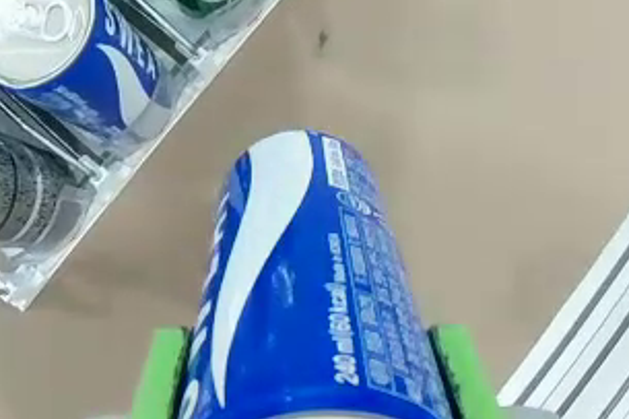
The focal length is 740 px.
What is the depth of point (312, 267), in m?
0.136
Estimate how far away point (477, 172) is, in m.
0.379
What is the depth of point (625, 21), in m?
0.390
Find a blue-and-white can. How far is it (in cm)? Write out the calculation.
Pixel: (46, 34)
Edge pixels: (25, 98), (114, 9)
Size in pixels = √((114 - 25)² + (98 - 9)²) = 126 px
Physical size ≈ 4.6 cm
Distance from the camera = focal length · physical size / size in pixels = 740 · 4.6 / 126 = 27.0 cm
